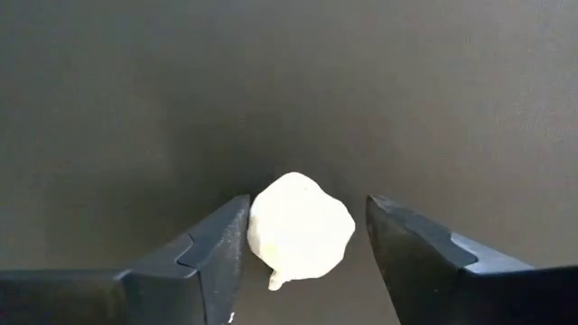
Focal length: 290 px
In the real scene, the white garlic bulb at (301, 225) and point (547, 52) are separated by 5 inches, point to point.
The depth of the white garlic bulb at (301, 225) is 4 inches.
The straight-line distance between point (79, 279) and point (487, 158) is 6 inches.
